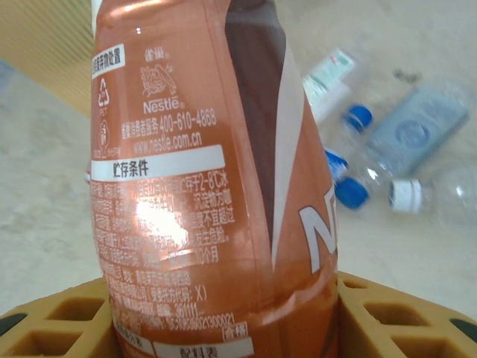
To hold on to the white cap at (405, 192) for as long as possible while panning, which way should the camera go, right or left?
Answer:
right
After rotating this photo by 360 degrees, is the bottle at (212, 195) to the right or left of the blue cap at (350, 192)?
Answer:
left
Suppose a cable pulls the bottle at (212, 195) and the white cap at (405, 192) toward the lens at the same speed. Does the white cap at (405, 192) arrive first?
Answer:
no
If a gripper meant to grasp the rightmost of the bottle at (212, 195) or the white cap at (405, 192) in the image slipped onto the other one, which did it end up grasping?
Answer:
the bottle
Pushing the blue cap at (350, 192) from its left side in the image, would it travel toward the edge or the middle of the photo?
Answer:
the edge
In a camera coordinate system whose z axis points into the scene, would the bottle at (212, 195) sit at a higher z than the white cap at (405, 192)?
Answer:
no
